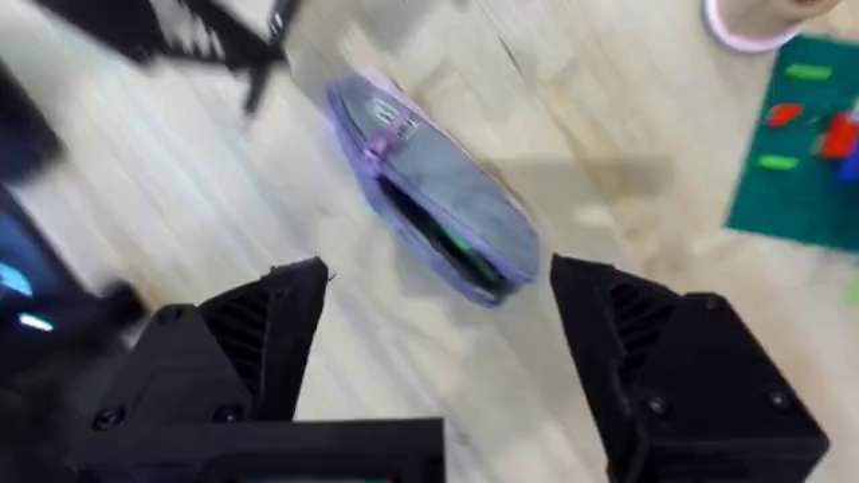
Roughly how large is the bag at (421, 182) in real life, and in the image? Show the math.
Real span ~ 20.8 cm
Opposite edges: (325, 86), (522, 283)
Span in the image = sqrt((522 - 325)**2 + (283 - 86)**2) = 279 px
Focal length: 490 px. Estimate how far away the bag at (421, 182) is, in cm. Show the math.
Depth = focal length * real span / span in the image = 490 * 20.8 / 279 = 36.5 cm
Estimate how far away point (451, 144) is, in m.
0.388
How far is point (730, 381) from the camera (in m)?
0.113
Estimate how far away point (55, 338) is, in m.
0.453
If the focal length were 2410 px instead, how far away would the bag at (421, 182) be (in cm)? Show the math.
Depth = focal length * real span / span in the image = 2410 * 20.8 / 279 = 179.7 cm
